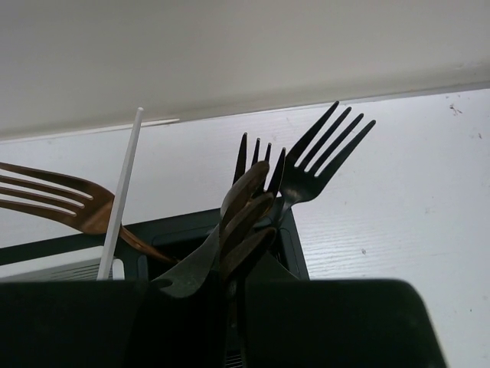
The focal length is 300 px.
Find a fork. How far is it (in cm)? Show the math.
Location: (302, 185)
Edges: (293, 147), (331, 177)
Span in pixels = √((331 - 293)² + (177 - 147)²) = 48 px
Real span ≈ 2.6 cm
Distance = focal length × real span / span in pixels = 300 × 2.6 / 48 = 16.2 cm
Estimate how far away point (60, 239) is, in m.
0.169
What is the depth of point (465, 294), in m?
0.283
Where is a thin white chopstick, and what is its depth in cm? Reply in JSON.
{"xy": [112, 222], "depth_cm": 14.6}
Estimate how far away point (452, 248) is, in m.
0.299
